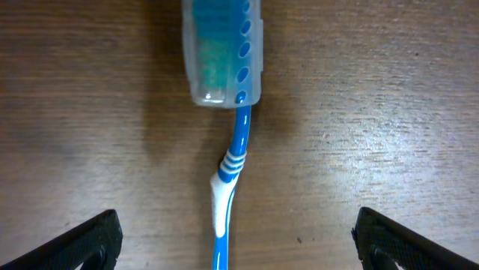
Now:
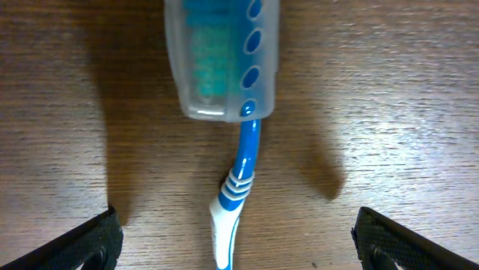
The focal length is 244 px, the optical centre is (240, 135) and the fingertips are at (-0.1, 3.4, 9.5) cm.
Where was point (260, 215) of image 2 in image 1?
[251, 192]
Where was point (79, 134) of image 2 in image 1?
[108, 120]
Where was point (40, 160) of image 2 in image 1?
[75, 141]
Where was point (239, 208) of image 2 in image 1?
[235, 181]
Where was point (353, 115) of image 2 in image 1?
[325, 107]
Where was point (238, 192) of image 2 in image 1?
[233, 166]
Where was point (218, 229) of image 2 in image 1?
[216, 199]
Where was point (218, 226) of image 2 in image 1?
[216, 197]
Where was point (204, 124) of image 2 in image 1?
[208, 112]
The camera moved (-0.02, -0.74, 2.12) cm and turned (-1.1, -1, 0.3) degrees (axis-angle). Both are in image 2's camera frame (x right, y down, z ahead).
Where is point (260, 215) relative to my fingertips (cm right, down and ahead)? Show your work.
Same point in image 1: (251, 192)
Lens distortion: small
Corrected for the turn = (251, 192) rotated by (1.1, 1, -0.3) degrees = (256, 187)
Shift in y = 187 - 215 = -28 px
Pixels from centre = 187 - 135 = 52 px
Depth = (focal length * move down - pixels from centre * move ahead) / shift = (244 * (-0.74) - 52 * 2.12) / (-28) = (-180.56 - 110.24) / (-28) = -290.8 / (-28) = 10.4 cm
Right of the camera = (x - centre x) * depth / focal length = (260 - 240) * 10.4 / 244 = 0.9 cm
Down from the camera = (y - centre y) * depth / focal length = (215 - 135) * 10.4 / 244 = 3.4 cm
Offset = (right, down, depth) - fingertips = (0.9, 3.4, 10.4) - (-0.1, 3.4, 9.5) = (1.0, 0.0, 0.9) cm
Between the fingers? maybe
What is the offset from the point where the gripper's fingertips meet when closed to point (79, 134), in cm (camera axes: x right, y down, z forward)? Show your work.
Same point in image 1: (108, 120)
Lens distortion: small
Corrected for the turn = (108, 120) rotated by (1.1, 1, -0.3) degrees = (113, 116)
Shift in x = 113 - 79 = 34 px
Pixels from centre = 113 - 240 = -127 px
Depth = (focal length * move right - pixels from centre * move ahead) / shift = (244 * (-0.02) - (-127) * 2.12) / 34 = (-4.88 - (-269.24)) / 34 = 264.36 / 34 = 7.8 cm
Right of the camera = (x - centre x) * depth / focal length = (79 - 240) * 7.8 / 244 = -5.1 cm
Down from the camera = (y - centre y) * depth / focal length = (134 - 135) * 7.8 / 244 = 0.0 cm
Offset = (right, down, depth) - fingertips = (-5.1, 0.0, 7.8) - (-0.1, 3.4, 9.5) = (-5.0, -3.4, -1.7) cm
Between the fingers? no
